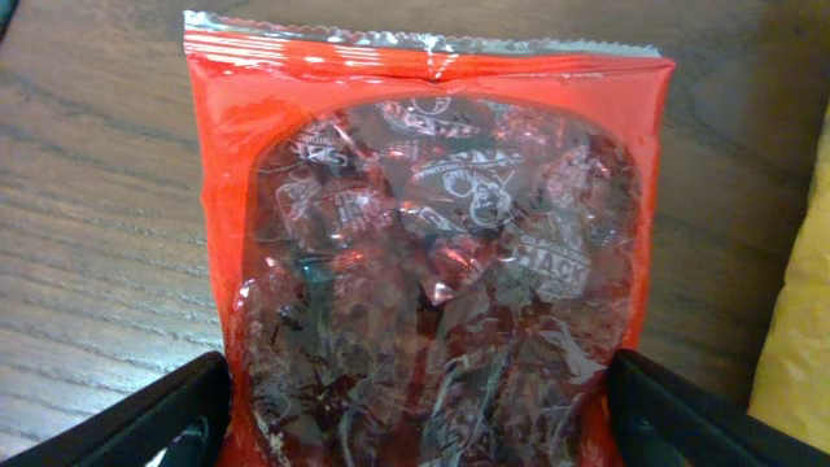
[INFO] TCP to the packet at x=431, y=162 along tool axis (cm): 0.8
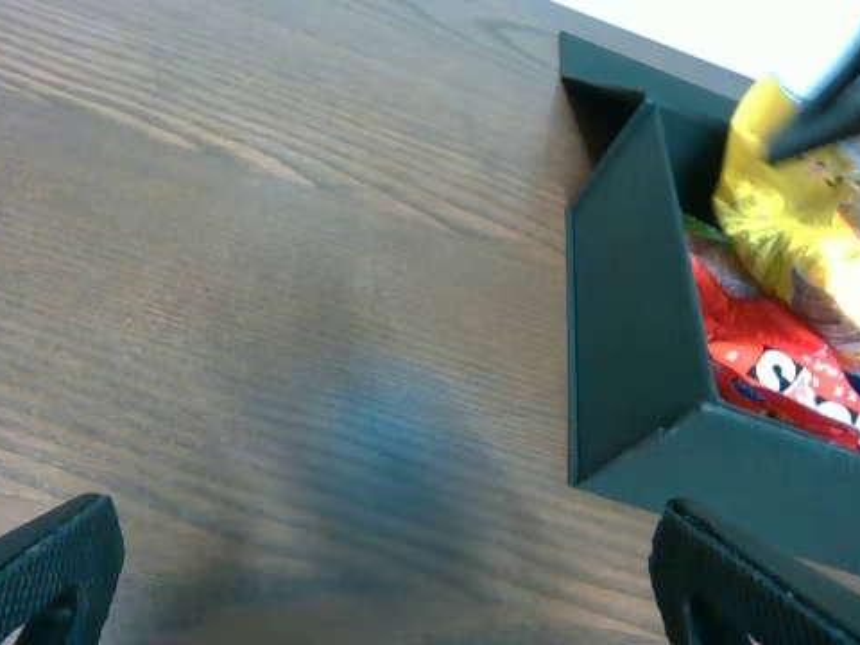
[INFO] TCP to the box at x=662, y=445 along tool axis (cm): 9.2
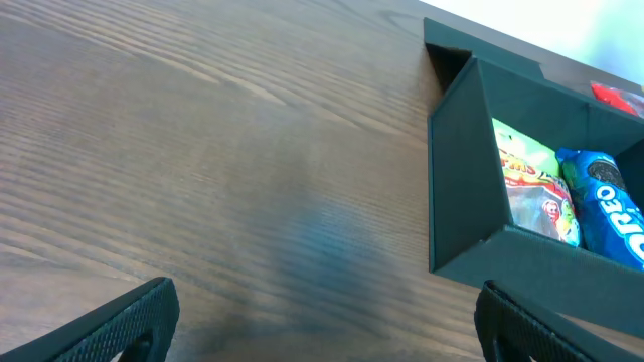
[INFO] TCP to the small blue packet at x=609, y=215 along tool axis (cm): 16.4
